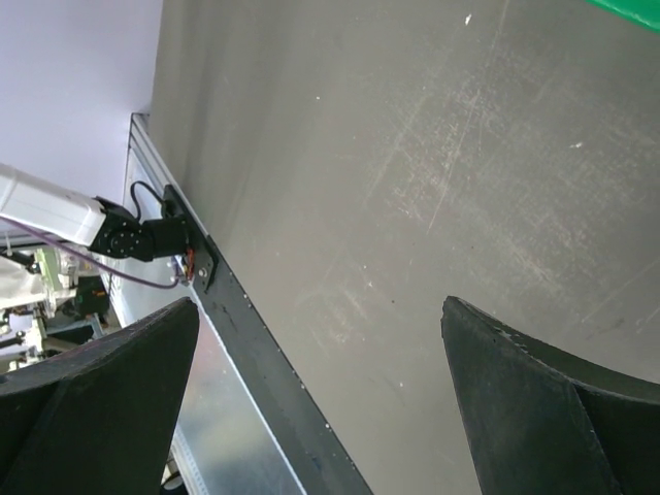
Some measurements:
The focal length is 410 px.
**Question:** Point (397, 362): more than 57 cm from the lens or not? Reply YES or NO.
**Answer:** NO

**Question:** Estimate depth: point (449, 442). (Unit: centimetres) Tell me briefly.
**Answer:** The camera is separated from point (449, 442) by 33.4 cm.

**Question:** From the camera, how far is point (87, 19)? (Unit: centimetres) Use a full sentence.
**Answer:** From where the picture was taken, point (87, 19) is about 64.6 cm away.

**Question:** Give the depth of point (639, 372) relative to the camera. (Unit: centimetres) Use a full sentence.
**Answer:** The distance between the camera and point (639, 372) comes out to 22.6 cm.

**Question:** distance from point (639, 372) to point (397, 362)? (Unit: centimetres) Use a full sentence.
**Answer:** Point (397, 362) lies at a distance from point (639, 372) of about 18.2 cm.

